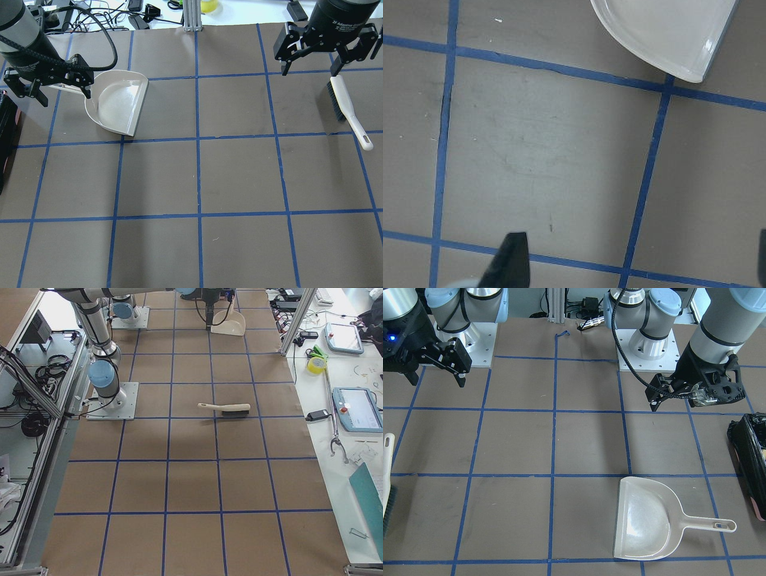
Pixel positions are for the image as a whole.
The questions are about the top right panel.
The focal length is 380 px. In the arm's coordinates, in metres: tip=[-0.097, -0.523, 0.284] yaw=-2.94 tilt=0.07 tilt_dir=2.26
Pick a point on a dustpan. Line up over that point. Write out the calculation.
Dustpan: at (667, 2)
Going straight down, the gripper lands at: (623, 108)
Error right in the image ≈ 0.047 m
Error up in the image ≈ 0.111 m
Image right, in the arm's axes = (cos(yaw), sin(yaw)) = (cos(-2.94), sin(-2.94)) = (-0.980, -0.200)
Image up, in the arm's axes = (-sin(yaw), cos(yaw)) = (0.200, -0.980)
Move = error right × image right + error up × image up = 0.047 × (-0.980, -0.200) + 0.111 × (0.200, -0.980) = (-0.024, -0.118) m
New position = tip + move = (-0.097, -0.523) + (-0.024, -0.118) = (-0.121, -0.641) m
Length of the move = √((-0.024)² + (-0.118)²) = 0.120 m
Lined up to begin with (within 0.02 m)? 0.120 ≥ 0.02, so no
